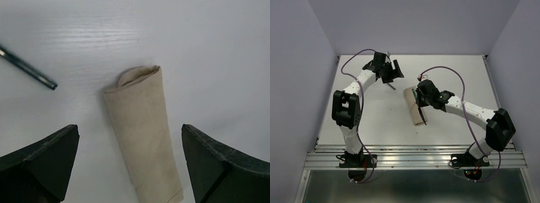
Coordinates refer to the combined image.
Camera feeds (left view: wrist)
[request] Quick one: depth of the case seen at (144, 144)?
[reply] around 302 millimeters
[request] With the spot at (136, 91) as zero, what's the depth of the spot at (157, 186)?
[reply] around 80 millimeters
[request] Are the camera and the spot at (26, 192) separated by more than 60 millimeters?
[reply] yes
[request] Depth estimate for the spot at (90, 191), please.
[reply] around 303 millimeters
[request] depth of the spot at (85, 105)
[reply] around 266 millimeters
